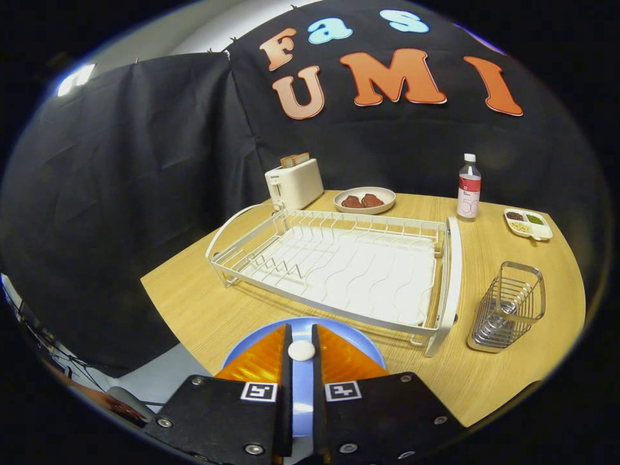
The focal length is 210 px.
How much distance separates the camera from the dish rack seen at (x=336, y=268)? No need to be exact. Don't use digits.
thirty-eight centimetres
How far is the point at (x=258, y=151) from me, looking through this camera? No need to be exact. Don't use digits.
one hundred nine centimetres
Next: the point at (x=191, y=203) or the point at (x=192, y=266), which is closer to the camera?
the point at (x=192, y=266)
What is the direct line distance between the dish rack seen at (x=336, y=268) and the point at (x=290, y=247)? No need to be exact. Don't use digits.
fourteen centimetres
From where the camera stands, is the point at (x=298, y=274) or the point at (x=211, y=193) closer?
the point at (x=298, y=274)
